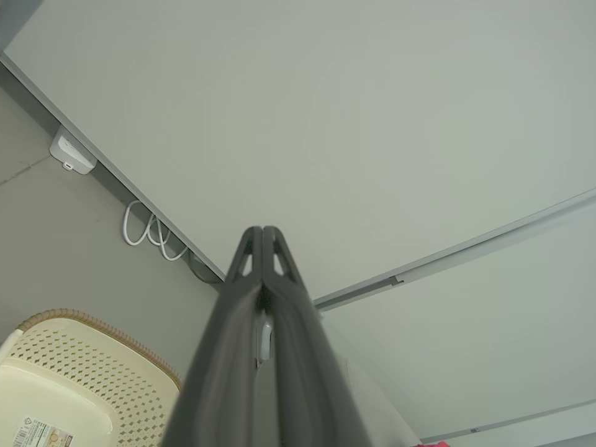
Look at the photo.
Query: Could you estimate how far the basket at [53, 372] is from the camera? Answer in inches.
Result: around 16.8 inches
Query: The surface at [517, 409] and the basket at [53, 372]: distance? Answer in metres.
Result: around 1.729 metres
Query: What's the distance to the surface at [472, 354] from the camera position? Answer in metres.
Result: around 1.126 metres
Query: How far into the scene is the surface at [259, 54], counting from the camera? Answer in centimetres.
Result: around 53.9 centimetres
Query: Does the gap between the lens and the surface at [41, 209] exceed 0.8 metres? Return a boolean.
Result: false
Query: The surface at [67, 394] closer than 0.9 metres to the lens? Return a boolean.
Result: true
